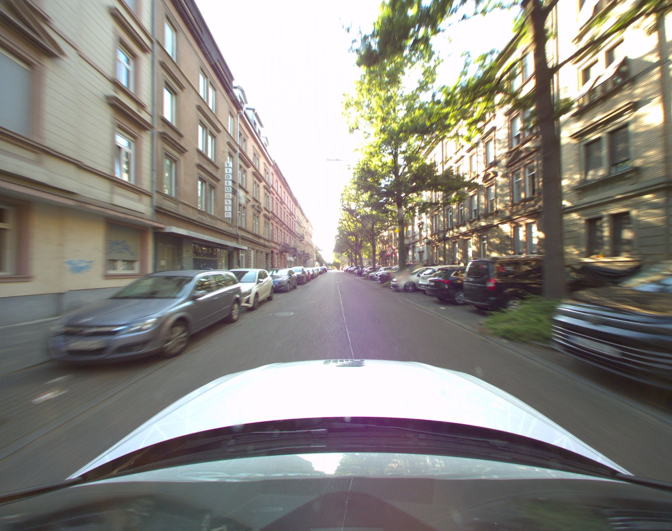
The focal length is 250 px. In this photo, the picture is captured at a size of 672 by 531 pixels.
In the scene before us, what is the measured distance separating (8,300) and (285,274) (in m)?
10.9

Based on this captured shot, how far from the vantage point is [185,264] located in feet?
45.0

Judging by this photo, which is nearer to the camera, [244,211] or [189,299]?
[189,299]

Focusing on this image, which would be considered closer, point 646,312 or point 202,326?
point 646,312

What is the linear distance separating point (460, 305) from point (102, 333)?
975 centimetres

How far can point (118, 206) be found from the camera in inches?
370

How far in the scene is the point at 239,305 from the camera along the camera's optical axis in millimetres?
7482

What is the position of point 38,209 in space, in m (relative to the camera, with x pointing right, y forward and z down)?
(-8.45, 7.03, -1.51)

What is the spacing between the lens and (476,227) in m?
20.5

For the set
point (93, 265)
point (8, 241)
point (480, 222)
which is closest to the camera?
point (8, 241)

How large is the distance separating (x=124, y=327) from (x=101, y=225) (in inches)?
296

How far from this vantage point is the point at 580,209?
11832mm

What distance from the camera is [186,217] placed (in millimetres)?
13442

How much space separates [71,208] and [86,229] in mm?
784

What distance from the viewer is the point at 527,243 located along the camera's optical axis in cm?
1522

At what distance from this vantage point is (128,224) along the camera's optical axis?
9.90 m

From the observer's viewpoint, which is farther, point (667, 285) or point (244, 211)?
point (244, 211)

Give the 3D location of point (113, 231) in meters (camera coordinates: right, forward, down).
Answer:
(-8.66, 9.57, -1.24)

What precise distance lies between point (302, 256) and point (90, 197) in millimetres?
50668

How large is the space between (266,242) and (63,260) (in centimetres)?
2287

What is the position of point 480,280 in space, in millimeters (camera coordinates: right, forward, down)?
(4103, 7391, 490)

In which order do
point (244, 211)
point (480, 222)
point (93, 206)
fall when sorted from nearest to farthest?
point (93, 206), point (480, 222), point (244, 211)

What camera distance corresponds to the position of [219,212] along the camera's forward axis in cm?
1810
